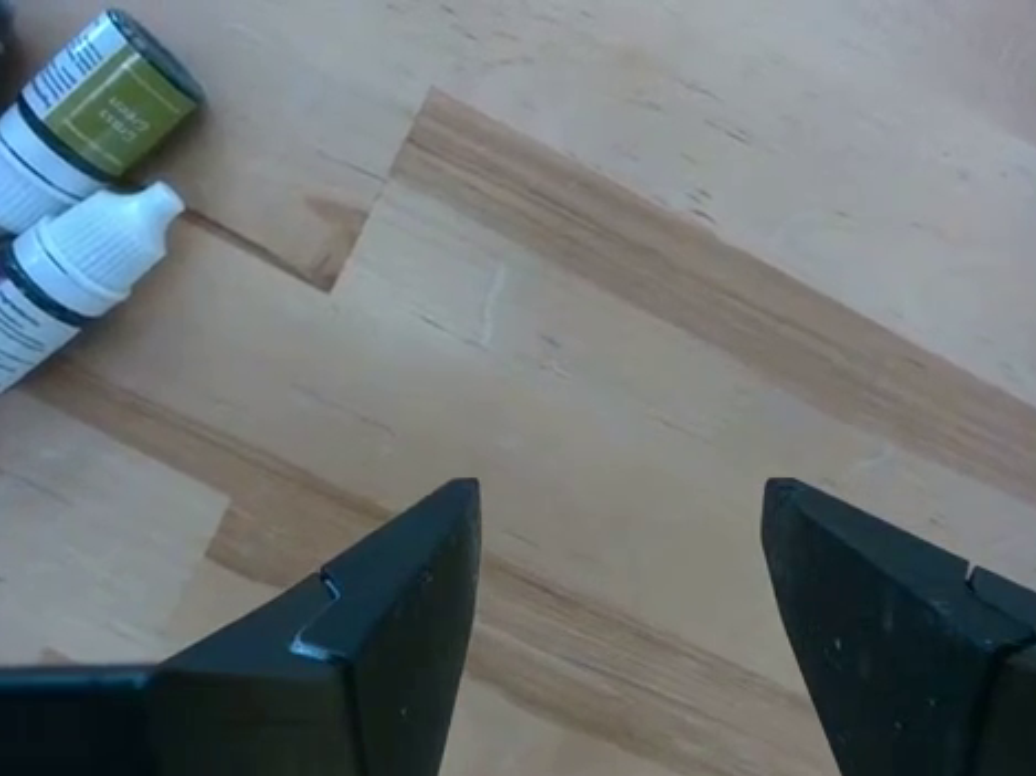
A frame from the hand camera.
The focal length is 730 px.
Of the two upright gridlines in a rule-of-thirds overlay, which one, right or left, is more distant from the greenish label at (x=115, y=118)?
A. right
B. left
Answer: A. right
In pixel coordinates with the origin at the top-left and y increasing downward, which has the larger y value: the greenish label at (x=115, y=118) or the white label at (x=3, y=334)?
A. the white label
B. the greenish label
Answer: A. the white label
Would someone who claims the greenish label at (x=115, y=118) lies left of the image centre be mistaken?
A. yes
B. no
Answer: B. no
